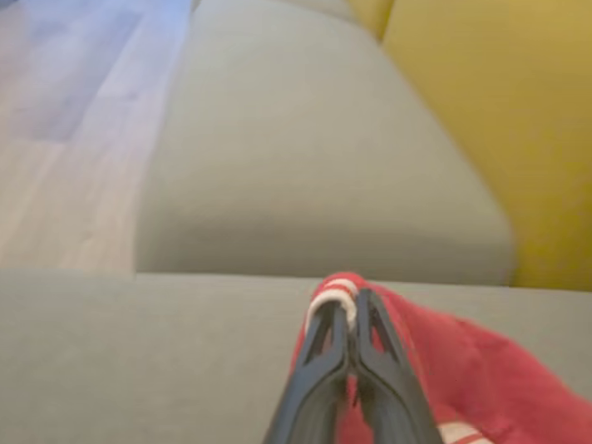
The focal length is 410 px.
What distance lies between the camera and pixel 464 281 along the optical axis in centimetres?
57.8

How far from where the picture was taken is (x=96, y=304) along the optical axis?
328mm

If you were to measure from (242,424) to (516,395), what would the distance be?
177 millimetres

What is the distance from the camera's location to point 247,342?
315 mm

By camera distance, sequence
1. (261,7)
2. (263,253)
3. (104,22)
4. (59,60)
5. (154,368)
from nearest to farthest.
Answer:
1. (154,368)
2. (263,253)
3. (261,7)
4. (59,60)
5. (104,22)

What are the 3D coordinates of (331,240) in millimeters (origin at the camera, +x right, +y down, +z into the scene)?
(46, 24, 522)

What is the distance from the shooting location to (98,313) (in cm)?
32.1

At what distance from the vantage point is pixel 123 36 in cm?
181.2

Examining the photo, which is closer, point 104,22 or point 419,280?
point 419,280

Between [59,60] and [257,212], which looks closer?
[257,212]

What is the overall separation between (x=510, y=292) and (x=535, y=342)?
0.100 meters

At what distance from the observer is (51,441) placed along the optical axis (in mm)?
235

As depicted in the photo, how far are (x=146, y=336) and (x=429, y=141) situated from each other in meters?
0.638

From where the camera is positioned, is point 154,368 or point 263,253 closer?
point 154,368

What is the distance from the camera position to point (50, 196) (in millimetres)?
964

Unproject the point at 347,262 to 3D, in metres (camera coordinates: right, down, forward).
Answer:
(0.067, 0.053, 0.528)

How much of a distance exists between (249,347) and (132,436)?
3.87 inches

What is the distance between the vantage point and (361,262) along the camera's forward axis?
533 millimetres

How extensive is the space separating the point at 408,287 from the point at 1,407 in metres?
0.363

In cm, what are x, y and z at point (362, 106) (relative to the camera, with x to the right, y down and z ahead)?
(12.9, -22.3, 80.2)

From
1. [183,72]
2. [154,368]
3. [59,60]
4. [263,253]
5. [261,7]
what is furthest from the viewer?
[59,60]

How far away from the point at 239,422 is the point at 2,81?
1429 mm

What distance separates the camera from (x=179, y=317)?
33.0cm
